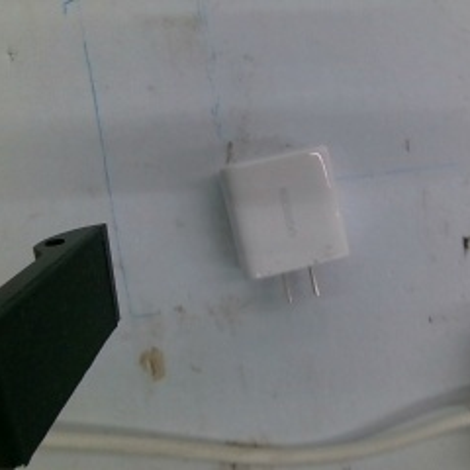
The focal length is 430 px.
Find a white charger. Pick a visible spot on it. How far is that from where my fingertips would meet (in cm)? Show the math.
Where the fingertips would meet: at (314, 263), depth ≈ 11.4 cm
White charger: at (279, 188), depth ≈ 18.0 cm
Forward = object depth - fingertip depth = 18.0 - 11.4 = 6.6 cm
Right of the fingertips ≈ -0.9 cm
Down from the fingertips ≈ -2.7 cm
Total distance = sqrt(forward^2 + right^2 + down^2) = sqrt(6.6^2 + (-0.9)^2 + (-2.7)^2) = 7.2 cm
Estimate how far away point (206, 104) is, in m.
0.195
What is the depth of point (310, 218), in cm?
17.9
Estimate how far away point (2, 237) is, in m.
0.189
